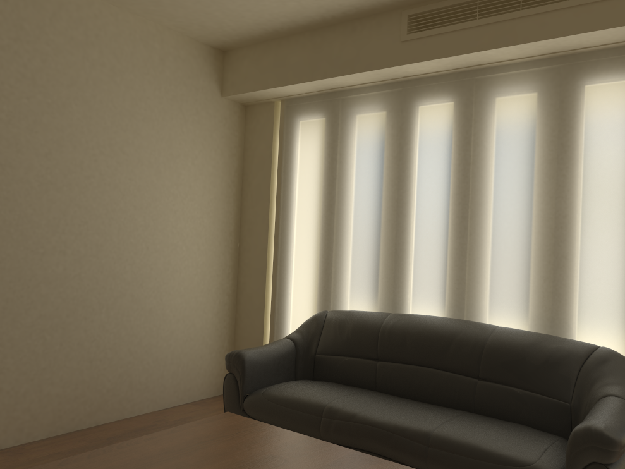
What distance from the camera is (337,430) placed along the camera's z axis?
3066 mm

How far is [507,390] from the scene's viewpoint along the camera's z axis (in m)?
3.12

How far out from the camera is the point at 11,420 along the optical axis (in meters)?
3.52

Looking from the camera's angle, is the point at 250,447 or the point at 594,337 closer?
the point at 250,447

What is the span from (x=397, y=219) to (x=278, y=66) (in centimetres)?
157

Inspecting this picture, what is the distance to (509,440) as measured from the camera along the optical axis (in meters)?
2.69

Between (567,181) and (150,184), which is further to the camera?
(150,184)

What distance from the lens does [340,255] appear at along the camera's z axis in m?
4.38

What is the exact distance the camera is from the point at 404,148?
4.08m

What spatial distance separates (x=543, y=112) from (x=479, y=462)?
2143 millimetres

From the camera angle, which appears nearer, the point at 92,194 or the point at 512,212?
the point at 512,212

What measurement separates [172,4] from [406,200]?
216 cm

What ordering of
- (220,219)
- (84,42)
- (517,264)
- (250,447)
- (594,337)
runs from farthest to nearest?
1. (220,219)
2. (84,42)
3. (517,264)
4. (594,337)
5. (250,447)

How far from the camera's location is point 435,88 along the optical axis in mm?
3957

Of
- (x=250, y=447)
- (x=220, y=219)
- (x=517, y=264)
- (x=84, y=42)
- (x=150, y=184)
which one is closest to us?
(x=250, y=447)

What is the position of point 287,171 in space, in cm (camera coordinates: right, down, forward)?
(-21, -53, 475)

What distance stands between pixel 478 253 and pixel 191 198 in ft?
7.65

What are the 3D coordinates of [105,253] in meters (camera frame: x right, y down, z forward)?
(-1.48, 0.13, 4.02)

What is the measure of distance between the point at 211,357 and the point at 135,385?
0.76 m

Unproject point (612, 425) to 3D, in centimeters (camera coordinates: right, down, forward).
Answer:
(128, 82, 239)

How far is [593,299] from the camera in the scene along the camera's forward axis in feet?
10.8

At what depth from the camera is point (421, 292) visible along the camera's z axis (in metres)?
3.95

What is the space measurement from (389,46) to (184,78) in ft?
5.61
